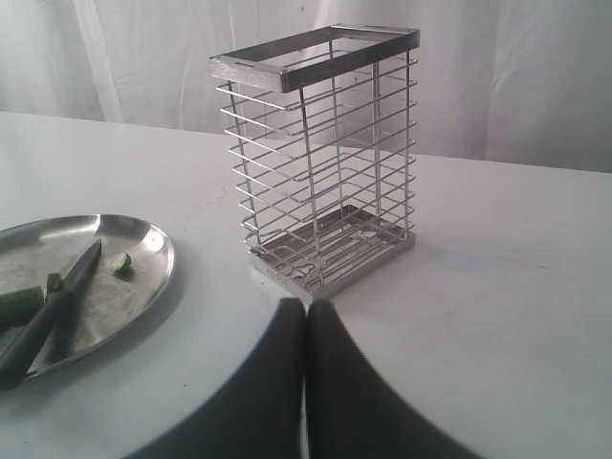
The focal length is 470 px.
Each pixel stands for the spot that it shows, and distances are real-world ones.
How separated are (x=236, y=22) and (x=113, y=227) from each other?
1.467ft

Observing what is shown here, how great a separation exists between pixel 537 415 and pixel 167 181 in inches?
21.77

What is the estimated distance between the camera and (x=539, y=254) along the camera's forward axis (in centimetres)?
45.9

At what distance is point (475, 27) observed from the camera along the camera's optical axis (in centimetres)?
65.3

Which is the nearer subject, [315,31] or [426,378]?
[426,378]

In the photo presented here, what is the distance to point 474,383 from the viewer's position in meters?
0.328

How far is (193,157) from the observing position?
2.536 feet

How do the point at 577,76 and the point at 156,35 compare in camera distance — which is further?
the point at 156,35

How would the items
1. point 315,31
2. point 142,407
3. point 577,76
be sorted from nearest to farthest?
point 142,407
point 315,31
point 577,76

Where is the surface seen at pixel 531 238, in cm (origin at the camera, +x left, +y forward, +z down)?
(-23.1, 48.6, 3.3)

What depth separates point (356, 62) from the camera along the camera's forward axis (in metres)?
0.345

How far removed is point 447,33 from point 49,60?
2.627 feet

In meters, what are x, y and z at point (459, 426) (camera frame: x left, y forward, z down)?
(-0.097, 0.299, 0.139)

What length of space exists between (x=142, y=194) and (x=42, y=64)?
55.3cm

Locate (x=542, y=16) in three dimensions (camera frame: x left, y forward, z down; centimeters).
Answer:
(-30.7, 61.4, -24.5)

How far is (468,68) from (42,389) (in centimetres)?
63.4

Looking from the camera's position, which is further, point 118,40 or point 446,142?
point 118,40

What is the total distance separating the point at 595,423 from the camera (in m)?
0.294

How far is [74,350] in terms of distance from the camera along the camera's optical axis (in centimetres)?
38.3

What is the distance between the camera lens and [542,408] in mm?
307

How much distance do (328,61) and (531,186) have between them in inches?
14.90

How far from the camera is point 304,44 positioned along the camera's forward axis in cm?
43.1

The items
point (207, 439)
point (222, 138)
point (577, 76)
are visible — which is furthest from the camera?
point (222, 138)
